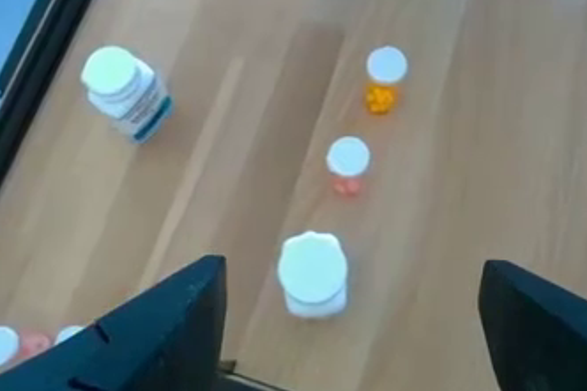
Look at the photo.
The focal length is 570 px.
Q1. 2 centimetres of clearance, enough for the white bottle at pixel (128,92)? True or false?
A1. false

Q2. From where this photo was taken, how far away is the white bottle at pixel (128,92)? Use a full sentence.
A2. The estimated depth of the white bottle at pixel (128,92) from the camera is 42.9 centimetres.

